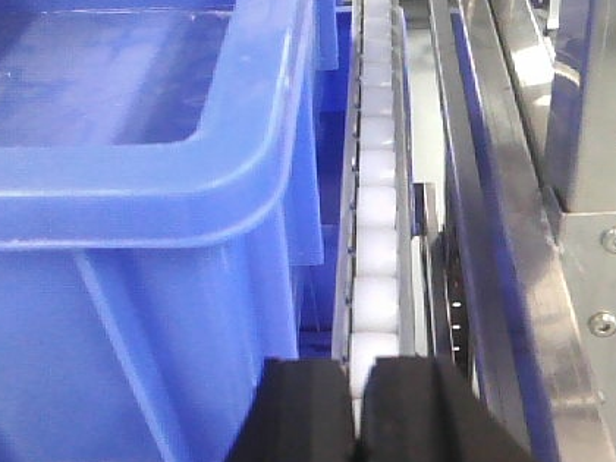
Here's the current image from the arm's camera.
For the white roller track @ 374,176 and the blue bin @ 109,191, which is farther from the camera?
the white roller track
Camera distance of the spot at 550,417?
0.278 meters
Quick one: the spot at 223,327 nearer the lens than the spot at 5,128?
yes
